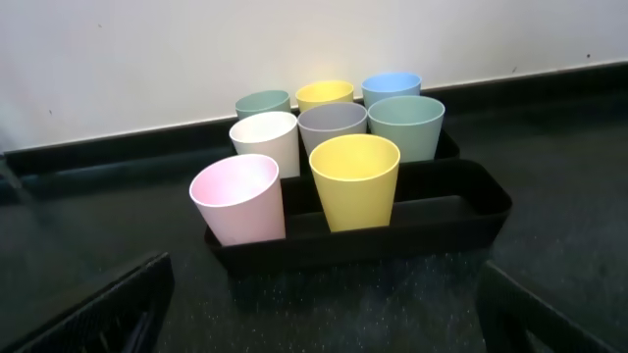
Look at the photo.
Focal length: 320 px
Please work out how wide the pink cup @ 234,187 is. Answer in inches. 2.8 inches.
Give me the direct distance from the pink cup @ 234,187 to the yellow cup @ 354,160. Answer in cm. 12.4 centimetres.
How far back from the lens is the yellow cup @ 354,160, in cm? 32.4 centimetres.
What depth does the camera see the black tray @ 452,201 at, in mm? 348 millimetres.
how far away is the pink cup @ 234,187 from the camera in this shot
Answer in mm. 313 millimetres.
